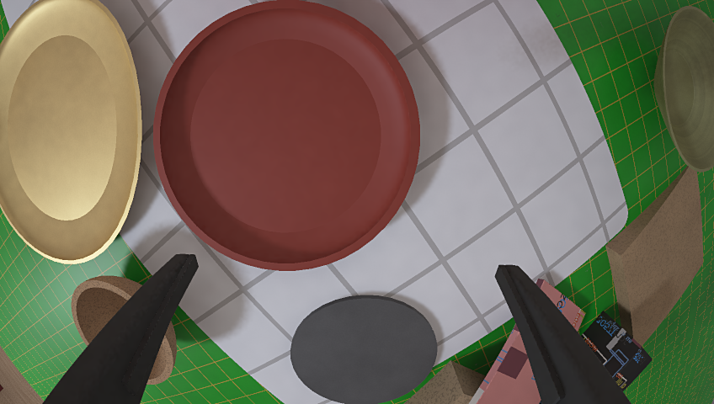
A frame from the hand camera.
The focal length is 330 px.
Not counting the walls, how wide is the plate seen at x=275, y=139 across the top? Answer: Roughly 0.13 m
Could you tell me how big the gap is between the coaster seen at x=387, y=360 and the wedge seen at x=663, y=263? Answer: Roughly 0.14 m
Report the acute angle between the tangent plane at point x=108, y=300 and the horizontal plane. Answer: Roughly 49°
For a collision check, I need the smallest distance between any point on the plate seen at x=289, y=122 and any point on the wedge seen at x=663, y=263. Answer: Roughly 0.16 m
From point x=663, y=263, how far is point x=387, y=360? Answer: Roughly 0.24 m
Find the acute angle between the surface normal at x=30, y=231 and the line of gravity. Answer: Roughly 28°
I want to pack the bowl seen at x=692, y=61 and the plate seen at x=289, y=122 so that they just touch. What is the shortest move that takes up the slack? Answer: Roughly 0.15 m
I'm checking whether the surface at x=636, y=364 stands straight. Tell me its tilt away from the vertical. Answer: Roughly 90°
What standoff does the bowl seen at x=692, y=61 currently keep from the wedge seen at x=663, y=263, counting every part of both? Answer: Roughly 0.03 m
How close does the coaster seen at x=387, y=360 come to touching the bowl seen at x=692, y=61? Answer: Roughly 0.20 m
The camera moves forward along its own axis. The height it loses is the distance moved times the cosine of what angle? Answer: Roughly 16°
